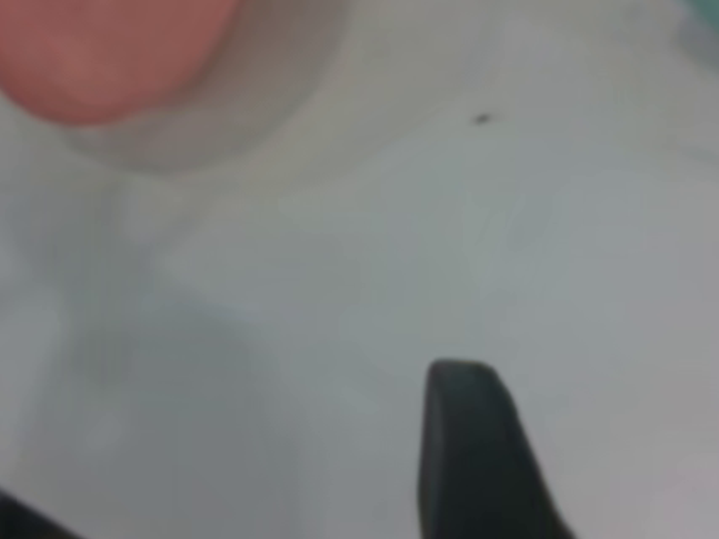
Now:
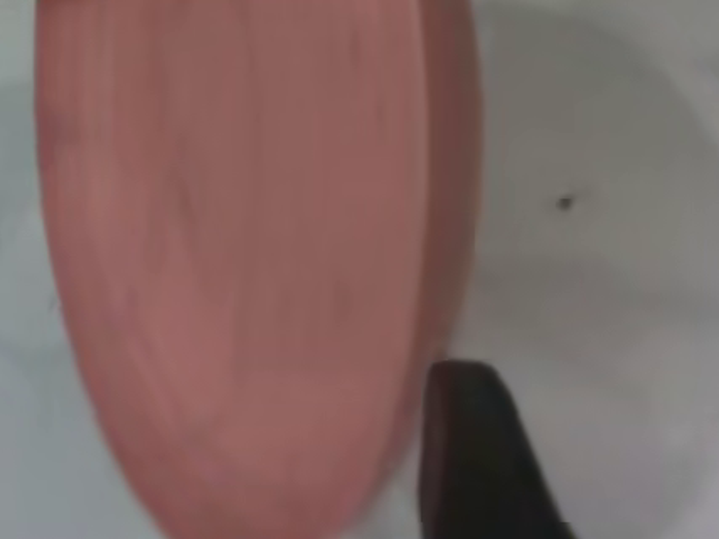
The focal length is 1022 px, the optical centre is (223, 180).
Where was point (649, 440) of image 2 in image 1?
[551, 298]
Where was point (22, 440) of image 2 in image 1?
[24, 335]
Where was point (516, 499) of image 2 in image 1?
on the gripper
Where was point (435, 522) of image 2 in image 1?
on the gripper
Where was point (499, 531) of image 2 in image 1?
on the gripper
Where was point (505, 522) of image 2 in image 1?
on the gripper
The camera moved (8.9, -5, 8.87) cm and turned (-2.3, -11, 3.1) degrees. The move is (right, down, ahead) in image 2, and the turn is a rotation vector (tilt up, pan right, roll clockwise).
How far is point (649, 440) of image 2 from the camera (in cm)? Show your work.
In image 1: (551, 298)
Lens distortion: small
Corrected for the turn = (551, 298) rotated by (2.3, 11, -3.1) degrees = (788, 240)
Parallax in y = 240 - 440 = -200 px
Pixels from centre = 240 - 180 = 60 px
Depth = (focal length * move down - pixels from centre * move ahead) / parallax = (1022 * (-5) - 60 * 8.87) / (-200) = (-5110 - 532.2) / (-200) = -5642.2 / (-200) = 28.2 cm
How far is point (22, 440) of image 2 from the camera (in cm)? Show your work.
In image 1: (24, 335)
Lens distortion: small
Corrected for the turn = (24, 335) rotated by (2.3, 11, -3.1) degrees = (230, 296)
Parallax in x = 230 - 22 = 208 px
Pixels from centre = 230 - 223 = 7 px
Depth = (focal length * move right - pixels from centre * move ahead) / parallax = (1022 * 8.9 - 7 * 8.87) / 208 = (9095.8 - 62.09) / 208 = 9033.71 / 208 = 43.4 cm
